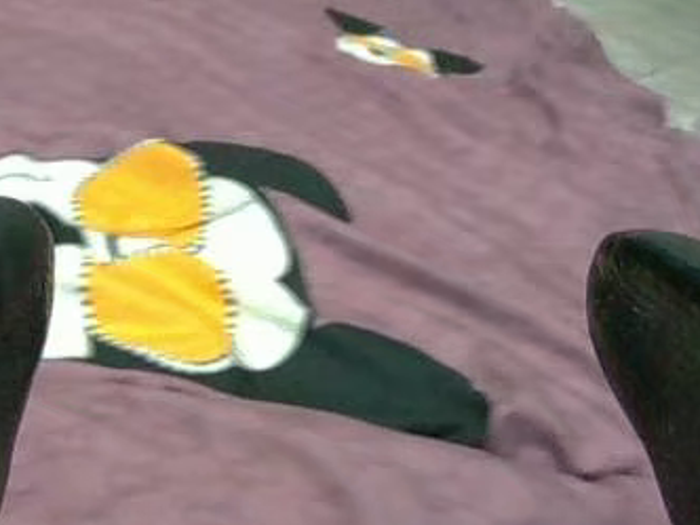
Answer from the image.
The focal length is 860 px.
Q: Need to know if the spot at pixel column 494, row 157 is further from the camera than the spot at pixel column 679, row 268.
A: yes
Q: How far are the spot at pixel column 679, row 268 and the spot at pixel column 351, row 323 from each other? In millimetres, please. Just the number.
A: 289
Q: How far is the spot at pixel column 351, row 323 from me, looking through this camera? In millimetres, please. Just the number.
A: 374
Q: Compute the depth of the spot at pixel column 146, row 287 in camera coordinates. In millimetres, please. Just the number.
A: 353
